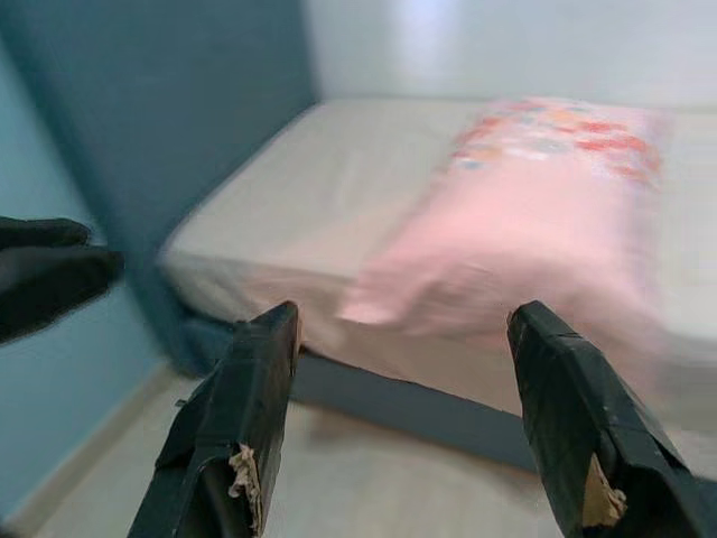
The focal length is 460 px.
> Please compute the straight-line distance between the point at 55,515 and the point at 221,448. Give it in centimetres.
It comes to 112.9 cm.
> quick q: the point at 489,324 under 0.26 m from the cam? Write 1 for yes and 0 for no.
0
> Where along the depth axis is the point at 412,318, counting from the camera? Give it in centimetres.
Maybe 62.7 cm.
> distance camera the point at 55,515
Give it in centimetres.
Maybe 90.8 cm.
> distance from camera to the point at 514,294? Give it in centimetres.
It's 56.9 cm away.
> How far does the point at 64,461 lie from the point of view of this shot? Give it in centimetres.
Roughly 92.5 cm from the viewpoint.
